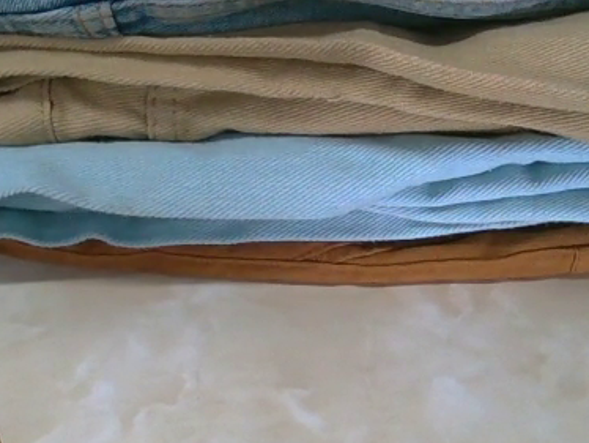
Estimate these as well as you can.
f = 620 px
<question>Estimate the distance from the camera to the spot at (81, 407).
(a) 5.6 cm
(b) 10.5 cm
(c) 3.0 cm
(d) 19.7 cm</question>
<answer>d</answer>
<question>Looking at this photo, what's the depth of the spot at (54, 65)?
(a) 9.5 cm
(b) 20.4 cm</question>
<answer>b</answer>
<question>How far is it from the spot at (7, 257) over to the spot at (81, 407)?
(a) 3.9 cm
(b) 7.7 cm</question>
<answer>b</answer>
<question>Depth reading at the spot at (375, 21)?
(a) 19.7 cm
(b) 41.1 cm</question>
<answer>a</answer>
